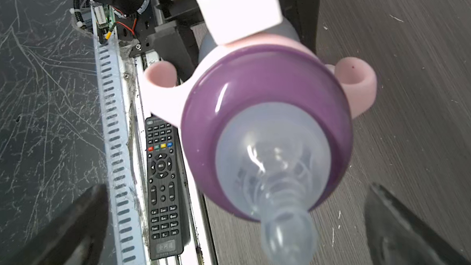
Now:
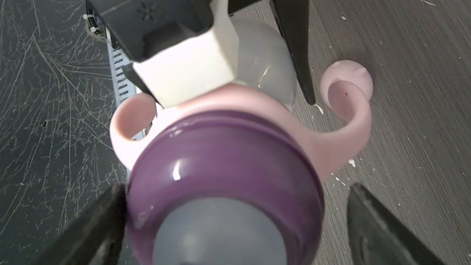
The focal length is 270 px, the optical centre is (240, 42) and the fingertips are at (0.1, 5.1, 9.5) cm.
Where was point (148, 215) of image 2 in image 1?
[208, 124]
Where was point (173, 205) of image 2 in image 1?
[233, 112]
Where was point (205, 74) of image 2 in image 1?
[258, 15]
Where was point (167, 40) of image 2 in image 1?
out of view
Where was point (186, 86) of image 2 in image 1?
[241, 25]
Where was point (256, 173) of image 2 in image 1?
[305, 85]
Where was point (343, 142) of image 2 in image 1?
[358, 94]
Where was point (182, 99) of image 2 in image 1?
[232, 39]
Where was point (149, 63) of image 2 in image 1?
out of view
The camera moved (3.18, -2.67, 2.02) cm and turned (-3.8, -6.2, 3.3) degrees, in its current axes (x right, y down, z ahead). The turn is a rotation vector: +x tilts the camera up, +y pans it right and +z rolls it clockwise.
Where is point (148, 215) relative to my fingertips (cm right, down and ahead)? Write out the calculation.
In image 1: (208, 124)
Lens distortion: small
Without the rotation = (208, 124) rotated by (3.8, 6.2, -3.3) degrees = (242, 105)
Disparity in y = 105 − 215 = -110 px
Pixels from centre = 105 − 42 = 63 px
Depth = (focal length × move down − pixels from centre × move ahead) / disparity = (270 × (-2.67) − 63 × 2.02) / (-110) = (-720.9 − 127.26) / (-110) = -848.16 / (-110) = 7.7 cm
Right of the camera ≈ -2.6 cm
Down from the camera ≈ 4.6 cm
Offset = (right, down, depth) − fingertips = (-2.6, 4.6, 7.7) − (0.1, 5.1, 9.5) = (-2.7, -0.5, -1.8) cm
Would closing now pinch that exact spot? maybe
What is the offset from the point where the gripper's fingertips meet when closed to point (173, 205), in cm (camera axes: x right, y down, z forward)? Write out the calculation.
In image 1: (233, 112)
Lens distortion: small
Without the rotation = (233, 112) rotated by (3.8, 6.2, -3.3) degrees = (266, 93)
Disparity in y = 93 − 205 = -112 px
Pixels from centre = 93 − 42 = 51 px
Depth = (focal length × move down − pixels from centre × move ahead) / disparity = (270 × (-2.67) − 51 × 2.02) / (-112) = (-720.9 − 103.02) / (-112) = -823.92 / (-112) = 7.4 cm
Right of the camera ≈ -1.8 cm
Down from the camera ≈ 4.2 cm
Offset = (right, down, depth) − fingertips = (-1.8, 4.2, 7.4) − (0.1, 5.1, 9.5) = (-1.9, -0.9, -2.1) cm
Would closing now pinch that exact spot? maybe
